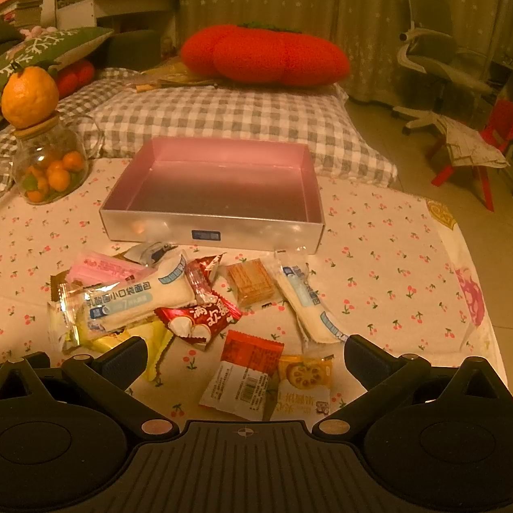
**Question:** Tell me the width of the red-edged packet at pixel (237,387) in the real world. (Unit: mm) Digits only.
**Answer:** 42

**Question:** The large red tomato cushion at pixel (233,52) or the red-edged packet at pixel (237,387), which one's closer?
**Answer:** red-edged packet

